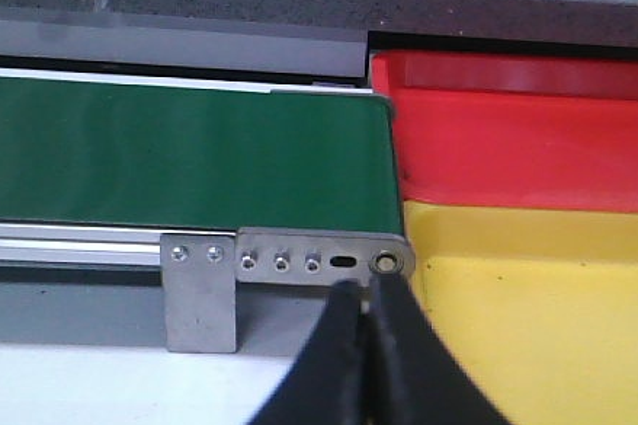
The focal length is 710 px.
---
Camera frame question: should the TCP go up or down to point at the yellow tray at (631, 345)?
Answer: down
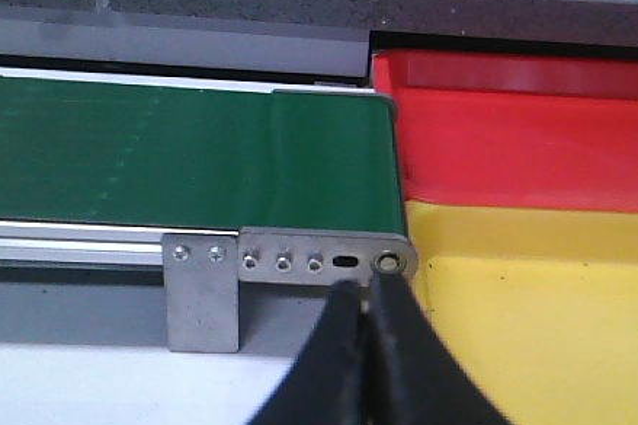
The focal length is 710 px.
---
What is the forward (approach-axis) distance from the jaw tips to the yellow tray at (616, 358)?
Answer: 19.9cm
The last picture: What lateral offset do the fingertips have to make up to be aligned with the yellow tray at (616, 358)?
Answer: right 12.0cm
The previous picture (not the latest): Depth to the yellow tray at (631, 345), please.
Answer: 36.7cm
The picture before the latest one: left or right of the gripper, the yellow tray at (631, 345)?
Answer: right
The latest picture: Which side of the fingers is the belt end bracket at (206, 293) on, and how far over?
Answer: left 7.7cm
